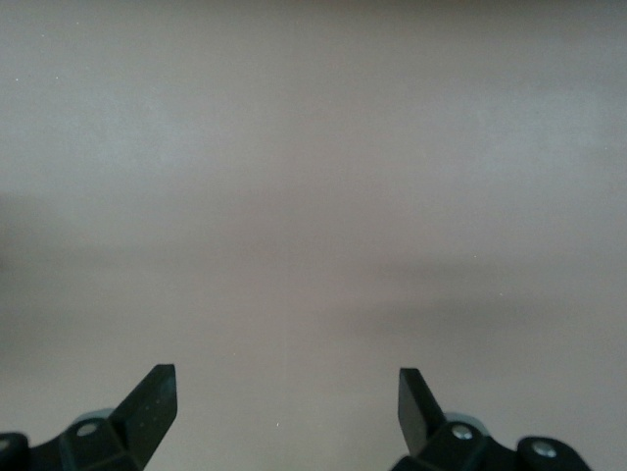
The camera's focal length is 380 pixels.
[request] How far would I have to move to get from pixel (295, 378) to pixel (67, 434) in a straight line? Give it in cm. Round it.
[reply] 54 cm.
[request] What's the z-distance of pixel (172, 259) from the camera? Give it in cm. Round it.
[reply] 58 cm.
[request] Need depth of pixel (525, 71) from the camera. Give it in cm. Round it.
[reply] 57 cm.
